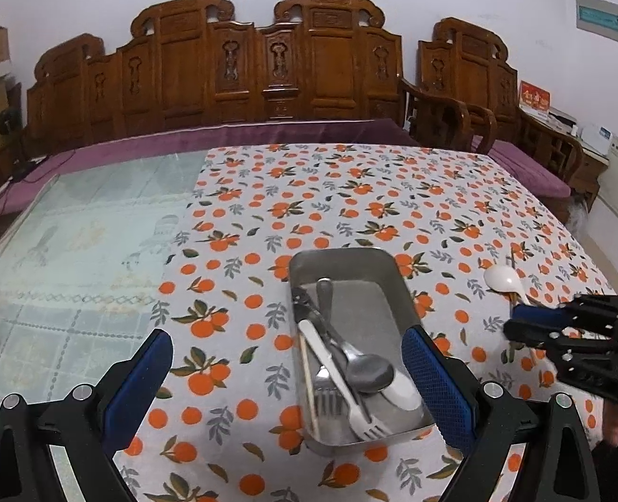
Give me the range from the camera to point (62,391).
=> about 21.4 centimetres
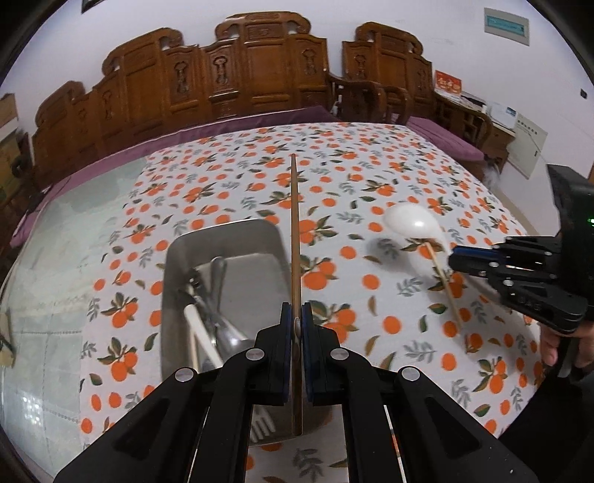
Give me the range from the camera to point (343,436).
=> about 14.8 centimetres
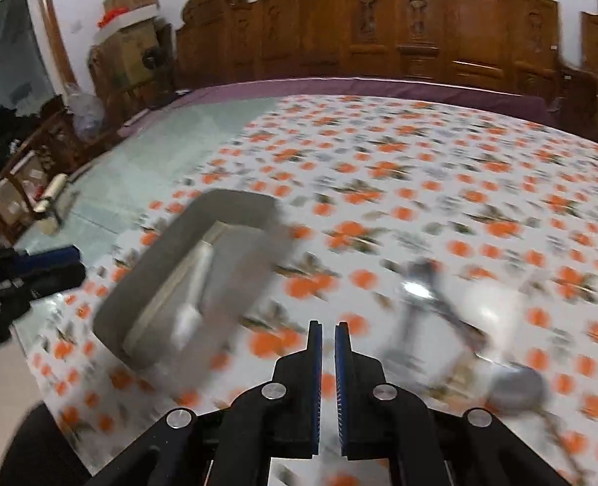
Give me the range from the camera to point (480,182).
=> about 34.5 centimetres
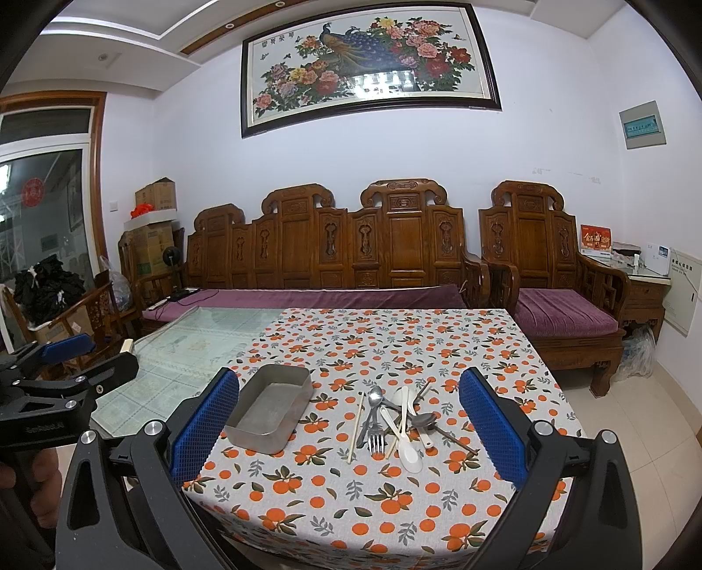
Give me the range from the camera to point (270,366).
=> about 58.3 centimetres
